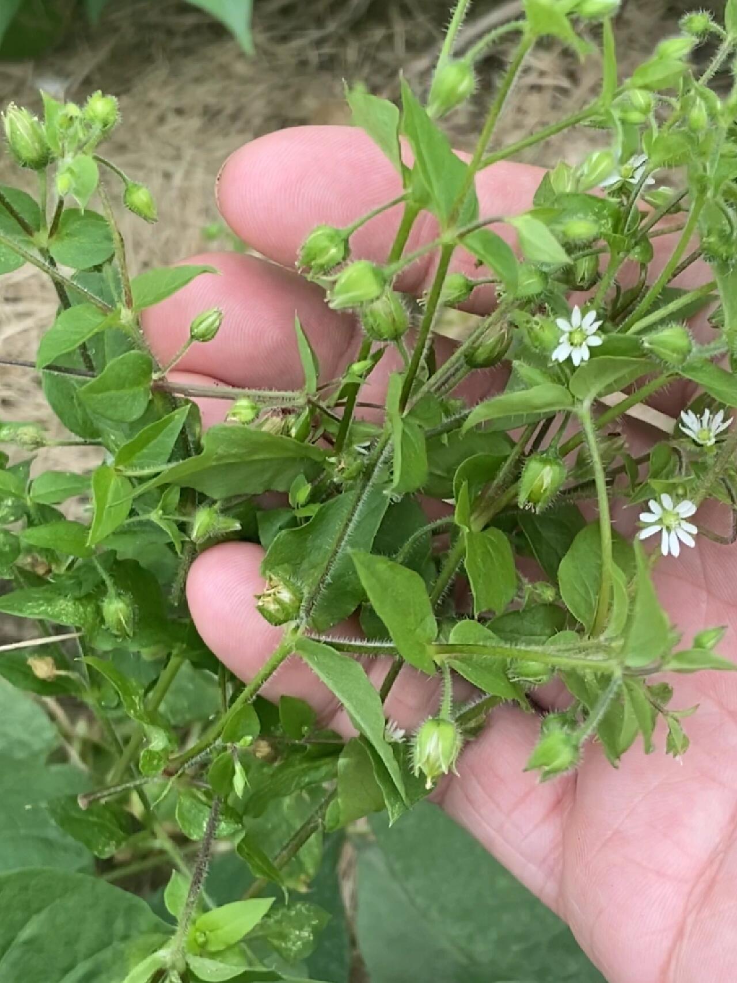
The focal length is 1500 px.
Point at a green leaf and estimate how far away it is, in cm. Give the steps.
Position in the image: (242, 463)
Edge pixels: (151, 482), (325, 453)
Apparent span = √((325 − 151)² + (482 − 453)²) = 176 px
Actual span ≈ 2.7 cm
Depth = focal length × actual span / apparent span = 1500 × 2.7 / 176 = 23.0 cm
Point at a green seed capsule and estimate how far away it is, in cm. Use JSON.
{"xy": [436, 748], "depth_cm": 21.0}
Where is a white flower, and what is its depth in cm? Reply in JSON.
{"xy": [669, 524], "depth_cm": 23.5}
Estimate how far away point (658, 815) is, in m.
0.262
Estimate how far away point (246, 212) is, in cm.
27.0
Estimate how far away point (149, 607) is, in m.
0.255
